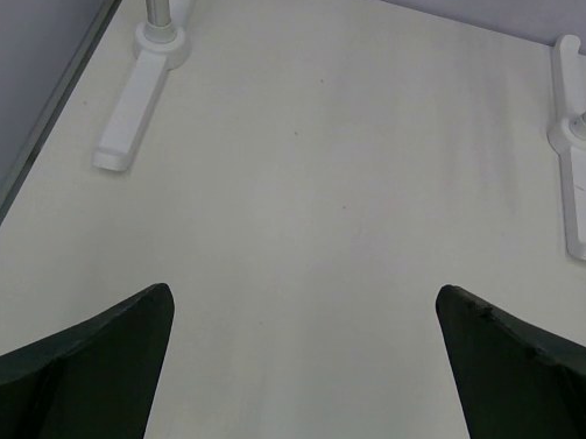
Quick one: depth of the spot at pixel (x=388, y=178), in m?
0.508
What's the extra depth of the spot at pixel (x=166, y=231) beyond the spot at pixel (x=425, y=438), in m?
0.063
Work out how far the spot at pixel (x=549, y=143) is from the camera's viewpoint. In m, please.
0.572
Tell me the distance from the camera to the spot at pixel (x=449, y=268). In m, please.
0.464
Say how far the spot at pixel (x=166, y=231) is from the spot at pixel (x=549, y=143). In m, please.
0.483
